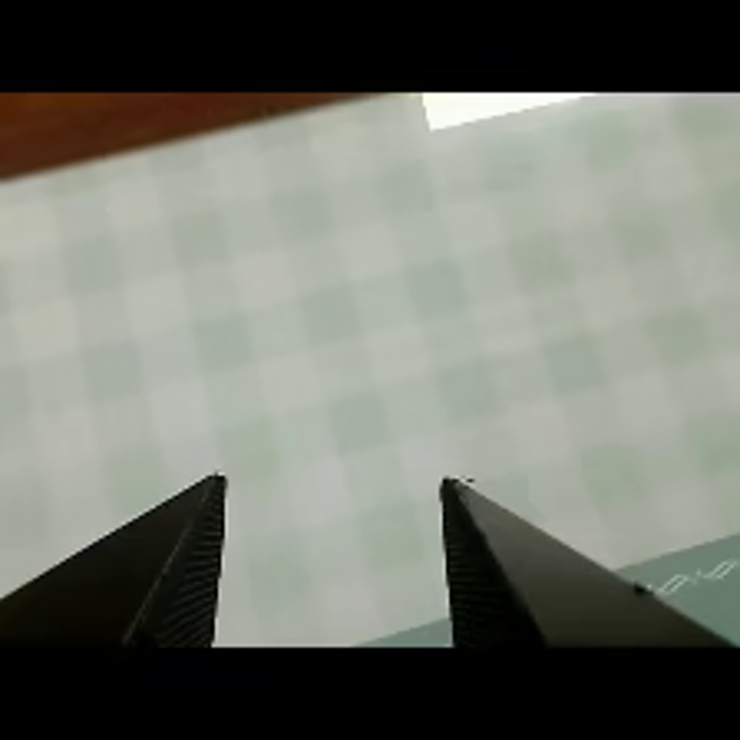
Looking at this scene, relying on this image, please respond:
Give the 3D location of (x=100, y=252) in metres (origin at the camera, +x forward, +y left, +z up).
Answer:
(0.568, 0.175, 0.093)

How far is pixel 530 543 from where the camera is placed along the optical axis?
3.75 inches

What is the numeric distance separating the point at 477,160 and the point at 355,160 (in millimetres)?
91

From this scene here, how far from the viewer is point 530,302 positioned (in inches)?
22.18

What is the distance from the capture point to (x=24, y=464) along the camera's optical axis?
52.9 centimetres

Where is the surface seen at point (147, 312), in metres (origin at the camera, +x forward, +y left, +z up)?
(0.557, 0.139, 0.050)

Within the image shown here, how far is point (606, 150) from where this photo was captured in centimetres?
59.4

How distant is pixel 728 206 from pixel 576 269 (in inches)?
4.97

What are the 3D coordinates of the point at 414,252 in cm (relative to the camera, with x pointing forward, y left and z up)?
(57.1, -5.0, 9.3)

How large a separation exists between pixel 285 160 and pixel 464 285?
0.163 metres

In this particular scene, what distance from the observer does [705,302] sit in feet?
1.855

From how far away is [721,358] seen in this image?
556 millimetres

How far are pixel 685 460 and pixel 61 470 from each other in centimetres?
42.0

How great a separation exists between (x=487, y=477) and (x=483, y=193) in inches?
8.23

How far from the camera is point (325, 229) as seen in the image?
1.883ft

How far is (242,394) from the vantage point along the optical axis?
544 mm

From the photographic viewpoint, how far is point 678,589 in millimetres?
520

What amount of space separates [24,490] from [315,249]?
0.258 meters
